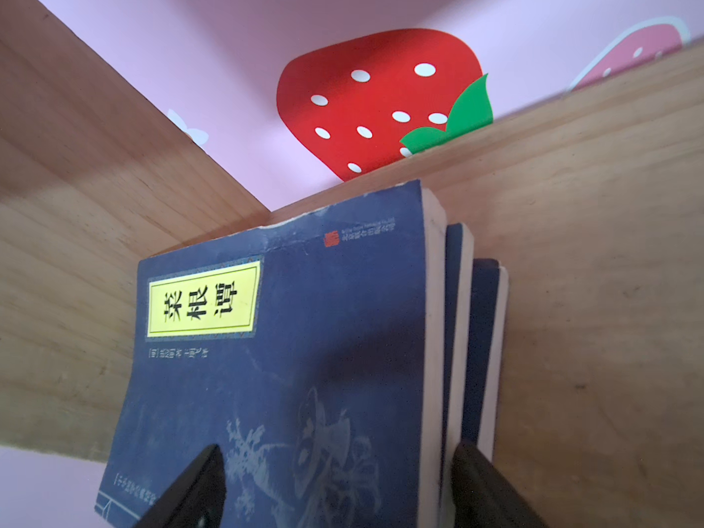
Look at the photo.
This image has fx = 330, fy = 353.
Distance from the jaw tips to the yellow label along the approach axis? Tell me briefly.

Around 7.8 cm forward.

How far must I push the gripper forward so the fingertips line up with the navy book @ 289,360? Tell me briefly.

Approximately 3.5 cm.

Left or right of the gripper: the navy book @ 289,360? Tell me briefly.

Confirmed: left.

How far across, left or right, is the yellow label from the jaws? Tell me briefly.

That's 6.6 cm to the left.

